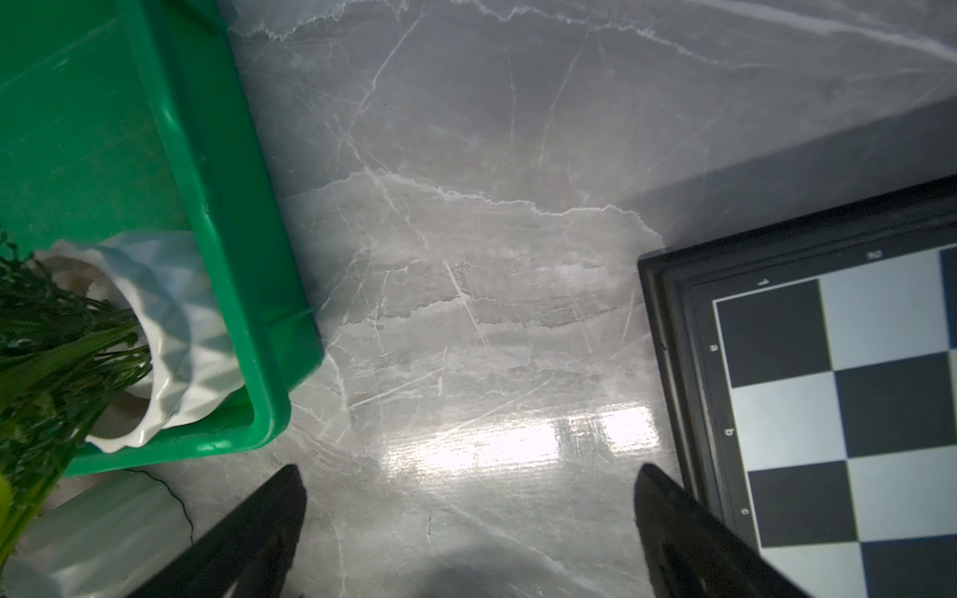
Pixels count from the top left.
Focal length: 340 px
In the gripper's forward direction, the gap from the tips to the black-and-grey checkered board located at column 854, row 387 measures 4 cm.
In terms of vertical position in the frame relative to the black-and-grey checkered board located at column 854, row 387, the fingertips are further down.
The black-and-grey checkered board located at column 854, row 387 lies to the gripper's right.
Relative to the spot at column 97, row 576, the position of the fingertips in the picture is higher.
